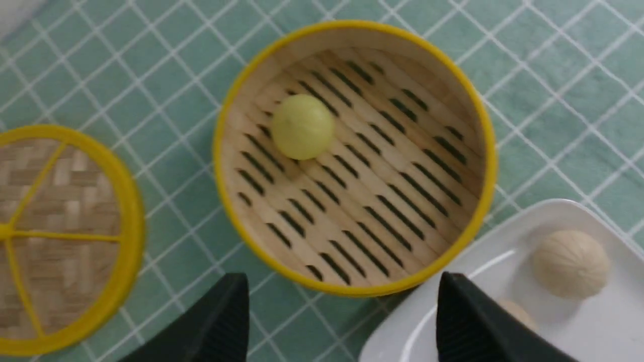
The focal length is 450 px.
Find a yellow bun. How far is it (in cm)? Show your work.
Pixel: (303, 126)
Endpoints: (280, 103), (323, 153)
Span in the image = √((323 - 280)² + (153 - 103)²) = 66 px
Actual span ≈ 5.5 cm
Depth = focal length × actual span / span in the image = 450 × 5.5 / 66 = 37.5 cm
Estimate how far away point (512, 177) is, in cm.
40.1
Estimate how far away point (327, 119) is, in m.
0.38
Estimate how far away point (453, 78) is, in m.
0.35
